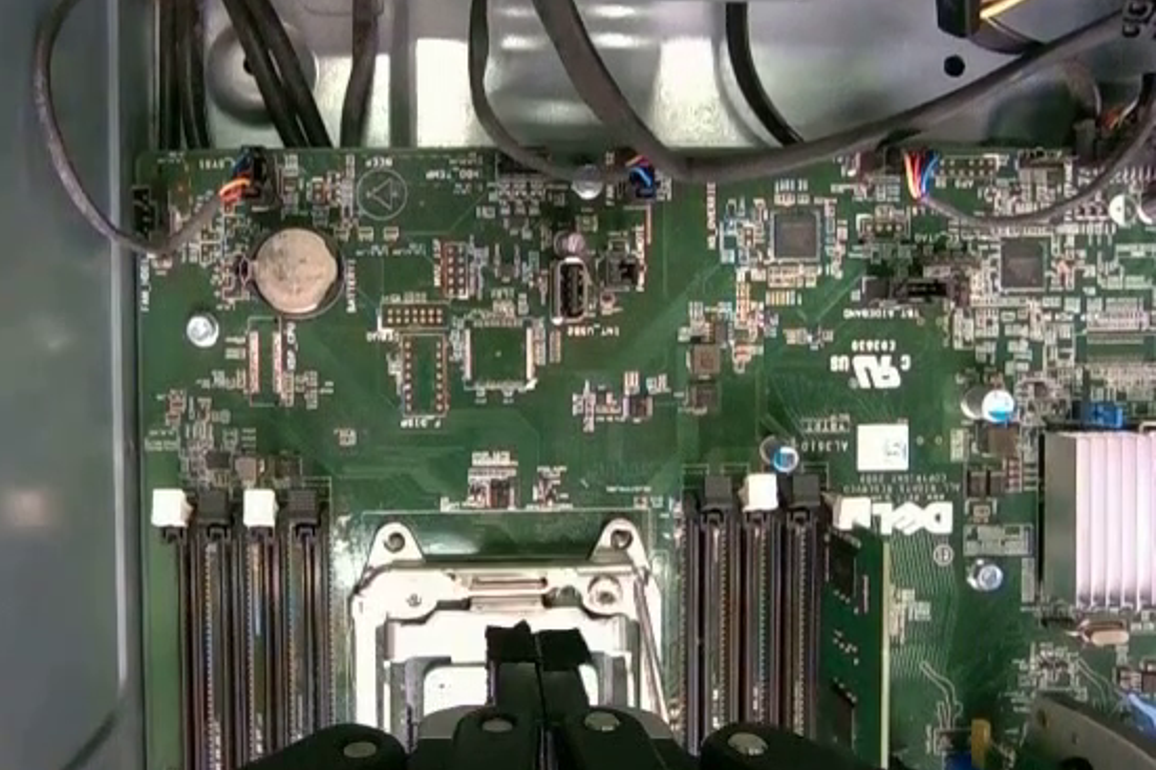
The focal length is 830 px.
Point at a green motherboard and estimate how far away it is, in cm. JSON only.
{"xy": [716, 431], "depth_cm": 20.6}
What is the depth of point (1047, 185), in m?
0.21
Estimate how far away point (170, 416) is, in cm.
20.3
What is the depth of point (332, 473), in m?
0.20
